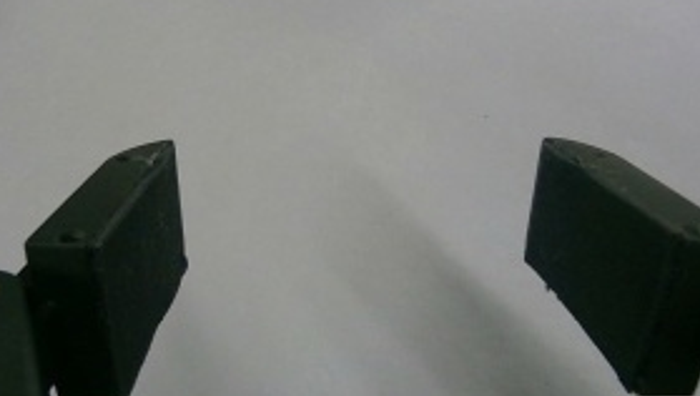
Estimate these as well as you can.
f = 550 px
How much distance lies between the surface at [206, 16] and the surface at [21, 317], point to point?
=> About 18.9 centimetres apart.
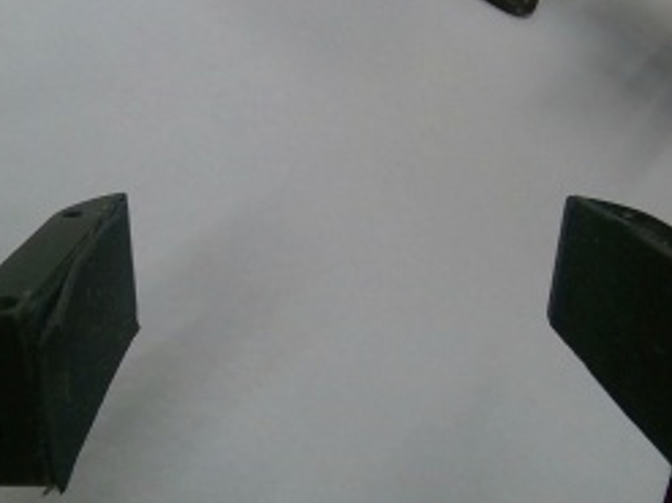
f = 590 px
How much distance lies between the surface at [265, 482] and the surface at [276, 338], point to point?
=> About 3.7 centimetres apart.
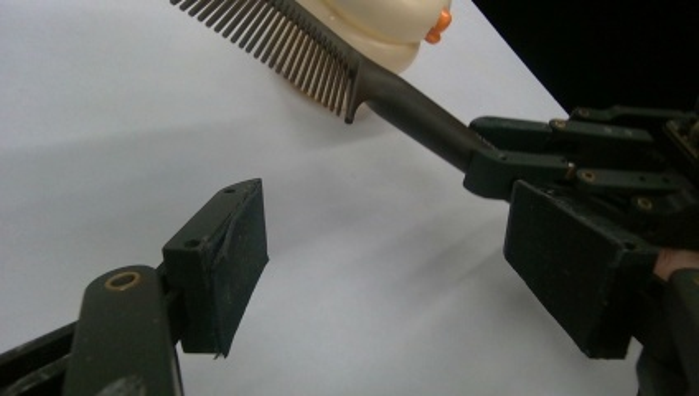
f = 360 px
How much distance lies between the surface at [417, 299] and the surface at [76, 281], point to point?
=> About 17.5 centimetres apart.
